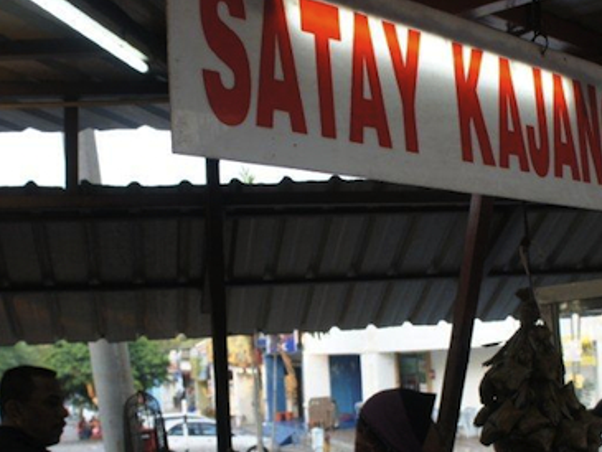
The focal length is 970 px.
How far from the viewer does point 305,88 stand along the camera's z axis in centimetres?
240

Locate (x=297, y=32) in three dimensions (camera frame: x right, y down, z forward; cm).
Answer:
(-1, -47, 241)

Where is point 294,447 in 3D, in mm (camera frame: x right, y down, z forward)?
(-226, 7580, 32937)

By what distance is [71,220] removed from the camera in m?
6.24

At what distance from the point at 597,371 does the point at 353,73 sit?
1612 mm

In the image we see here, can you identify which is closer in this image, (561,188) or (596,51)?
(561,188)

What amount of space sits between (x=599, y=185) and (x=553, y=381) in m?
0.74

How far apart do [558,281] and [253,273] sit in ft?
8.69

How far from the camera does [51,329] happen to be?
6.94 metres

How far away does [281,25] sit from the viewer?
7.81 ft

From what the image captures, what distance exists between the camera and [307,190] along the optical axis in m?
6.23

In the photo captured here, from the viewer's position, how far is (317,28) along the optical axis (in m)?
2.46

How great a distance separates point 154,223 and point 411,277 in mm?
2059

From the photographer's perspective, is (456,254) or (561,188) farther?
(456,254)

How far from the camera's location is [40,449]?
12.7 ft

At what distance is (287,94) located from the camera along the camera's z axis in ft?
7.71

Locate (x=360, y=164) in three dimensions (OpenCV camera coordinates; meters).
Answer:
(0.15, -0.16, 2.46)

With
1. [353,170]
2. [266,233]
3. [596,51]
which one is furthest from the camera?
[266,233]

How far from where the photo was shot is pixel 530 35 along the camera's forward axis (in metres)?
4.77

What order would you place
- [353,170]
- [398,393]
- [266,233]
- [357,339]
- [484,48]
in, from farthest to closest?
[357,339]
[266,233]
[398,393]
[484,48]
[353,170]

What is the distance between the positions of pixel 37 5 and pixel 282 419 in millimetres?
33243

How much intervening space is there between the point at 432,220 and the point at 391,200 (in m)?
0.60

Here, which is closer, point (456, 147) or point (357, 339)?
point (456, 147)
